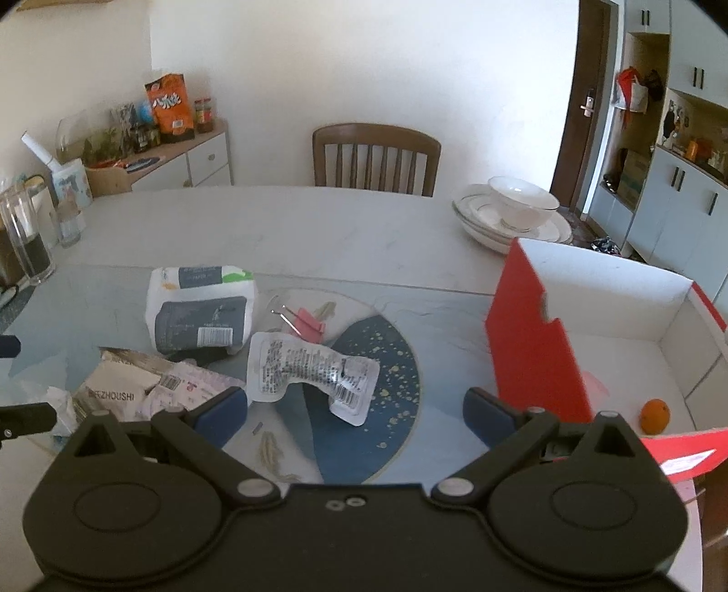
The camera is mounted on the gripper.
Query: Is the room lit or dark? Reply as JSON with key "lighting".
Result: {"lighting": "lit"}
Query: From where the camera stands, is the spot at (121,387) or the tabletop at (319,228) closer?
Result: the spot at (121,387)
Query: Depth of the surface at (285,84) from the viewer? Round it. Write numbers in words.
Result: one hundred one centimetres
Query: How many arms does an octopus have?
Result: An octopus has eight arms.
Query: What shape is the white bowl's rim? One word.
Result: Round
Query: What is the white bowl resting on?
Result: The white bowl is resting on a stack of plates.
